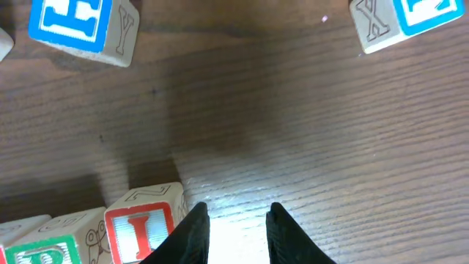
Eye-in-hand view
Tapping the cube at (89, 28) on its right side as the camera sees it: will that move the cube at (89, 28) away from the block at (391, 20)? yes
Gripper yanks the cube at (89, 28) sideways, camera view: which way does it go, right or left? right
If the image were rotated a full 360 degrees, which side would the block at (391, 20) be on, left or right? right
